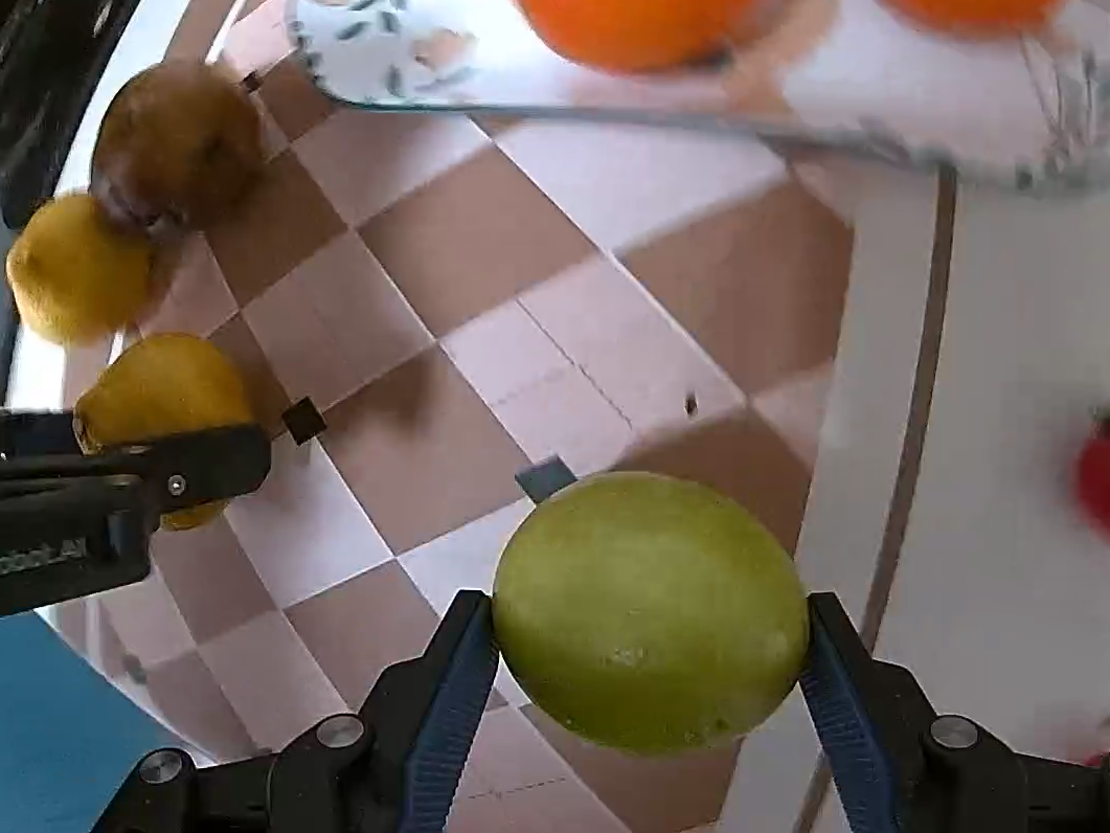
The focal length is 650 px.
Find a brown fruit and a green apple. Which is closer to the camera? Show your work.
Brown fruit: pixel (175, 155), depth: about 13.6 cm
Green apple: pixel (646, 608), depth: about 9.5 cm
Depths: 9.5 < 13.6
Closer to the camera: green apple
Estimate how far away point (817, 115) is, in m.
0.14
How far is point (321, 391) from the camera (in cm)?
17.4
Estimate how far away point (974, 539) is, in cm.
13.6
